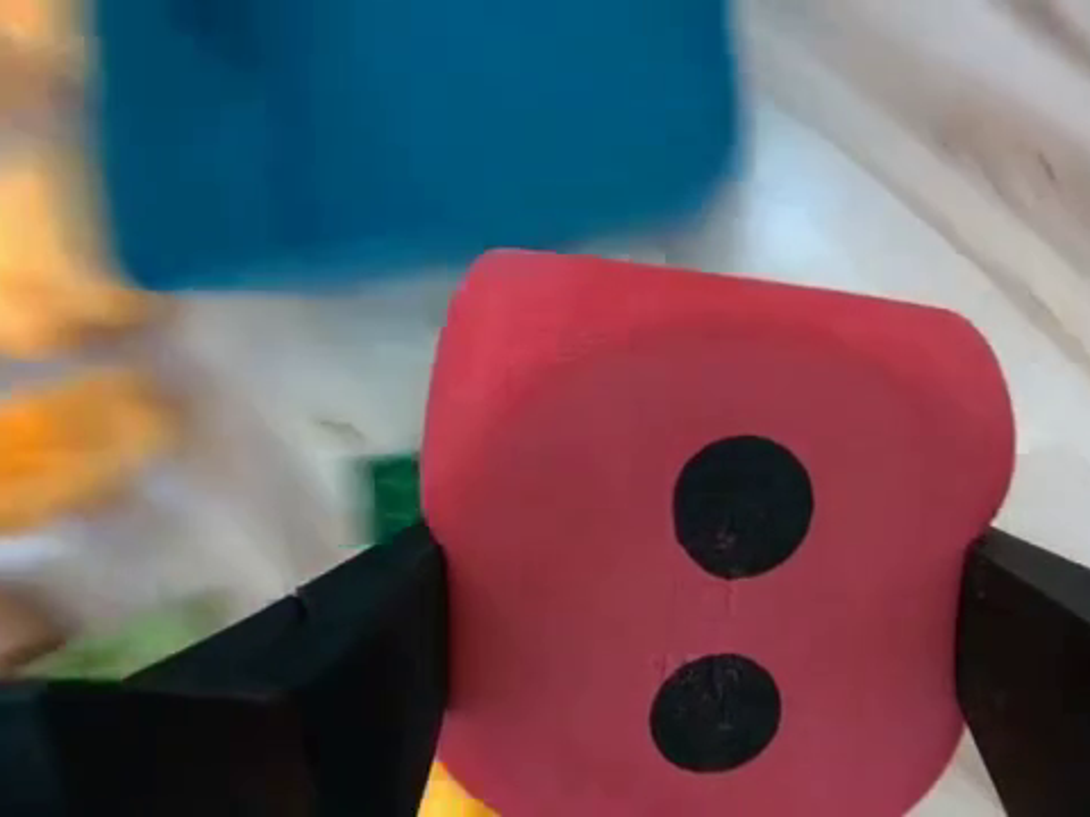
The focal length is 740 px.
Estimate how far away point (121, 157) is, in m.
0.218
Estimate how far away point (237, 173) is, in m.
0.267
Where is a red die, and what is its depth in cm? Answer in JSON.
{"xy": [723, 566], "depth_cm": 9.0}
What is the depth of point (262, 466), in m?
0.281
